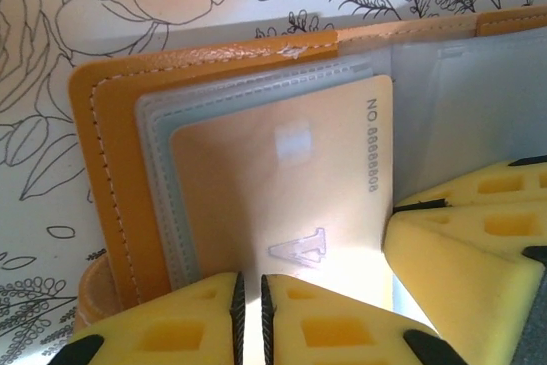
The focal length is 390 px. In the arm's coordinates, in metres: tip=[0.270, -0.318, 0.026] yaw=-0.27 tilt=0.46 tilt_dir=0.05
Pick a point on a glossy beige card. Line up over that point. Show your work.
Glossy beige card: at (286, 180)
Where the gripper would land: (250, 286)
Gap right in the picture: about 0.009 m
Gap up in the picture: about 0.027 m
Picture right, in the arm's axes = (cos(yaw), sin(yaw)) = (cos(-0.27), sin(-0.27)) = (0.964, -0.267)
Picture up, in the arm's axes = (-sin(yaw), cos(yaw)) = (0.267, 0.964)
Move = gap right * picture right + gap up * picture up = 0.009 * (0.964, -0.267) + 0.027 * (0.267, 0.964) = (0.016, 0.024) m
Goal = tip + move = (0.270, -0.318) + (0.016, 0.024) = (0.286, -0.294) m
Distance to move = sqrt(0.016^2 + 0.024^2) = 0.029 m
Lined up to begin with (within 0.02 m)? 0.029 >= 0.02, so no
